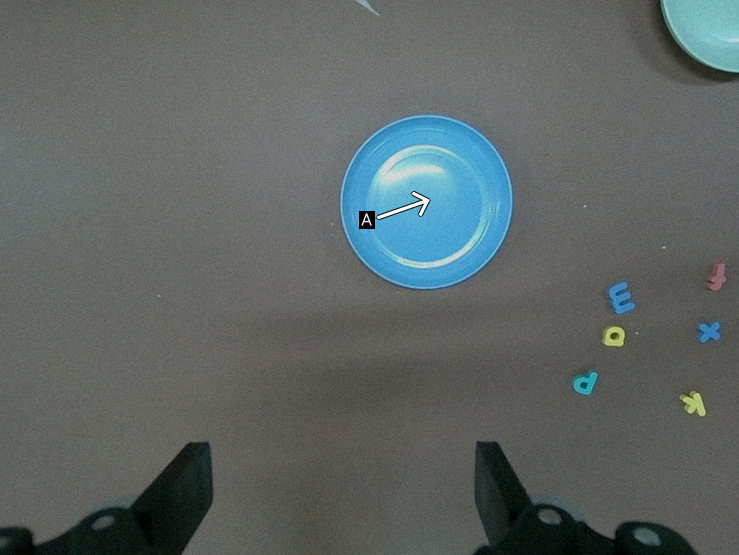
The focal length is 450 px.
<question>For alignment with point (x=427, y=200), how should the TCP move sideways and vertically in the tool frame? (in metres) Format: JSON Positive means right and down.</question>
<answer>{"right_m": 0.074, "down_m": -0.127}</answer>
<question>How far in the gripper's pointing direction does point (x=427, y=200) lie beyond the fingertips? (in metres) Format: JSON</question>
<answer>{"answer_m": 0.379}</answer>
